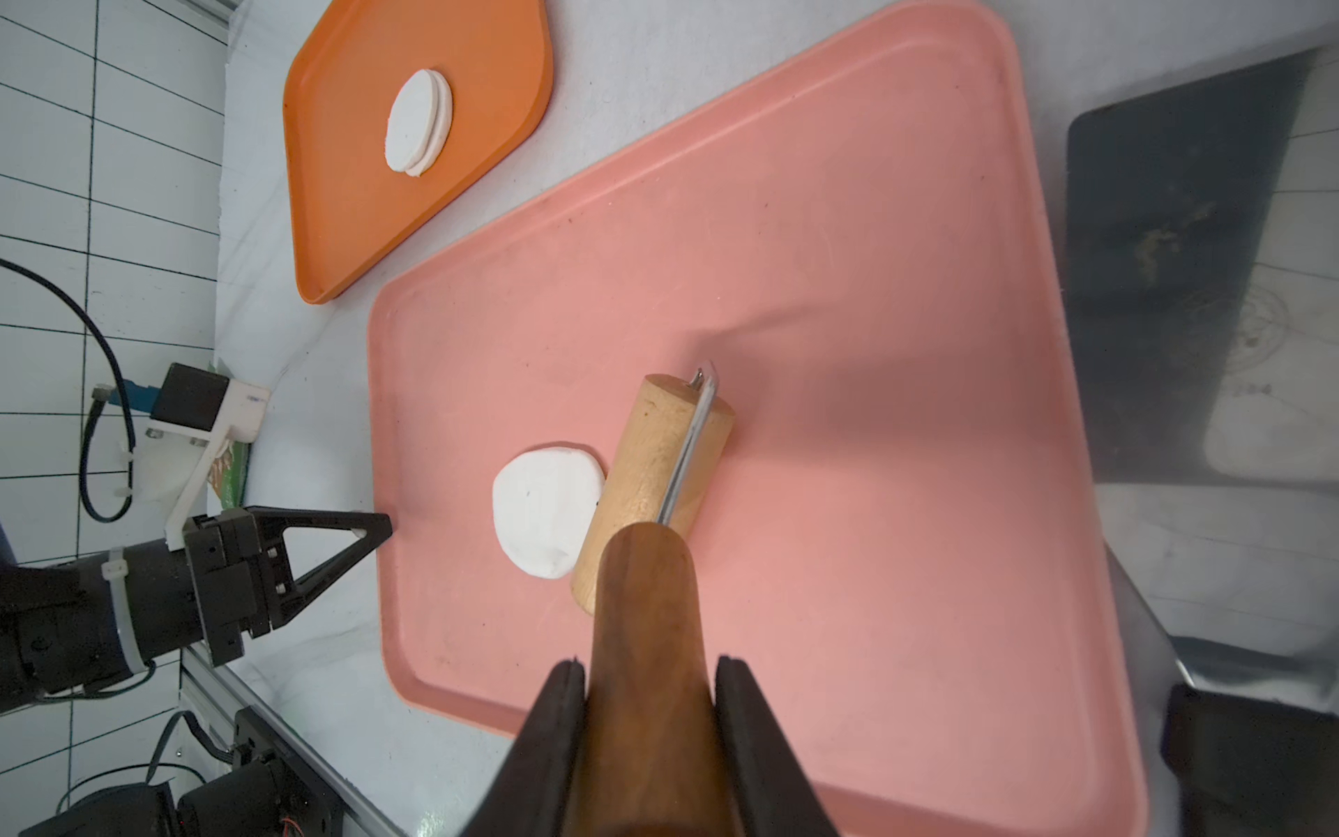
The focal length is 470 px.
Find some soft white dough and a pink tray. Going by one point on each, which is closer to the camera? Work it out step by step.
Soft white dough: pixel (551, 483), depth ≈ 25.3 cm
Pink tray: pixel (811, 239), depth ≈ 19.1 cm
Depths: 19.1 < 25.3
Closer to the camera: pink tray
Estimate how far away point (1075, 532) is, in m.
0.145
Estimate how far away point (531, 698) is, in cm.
26.4
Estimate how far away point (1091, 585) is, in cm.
14.3
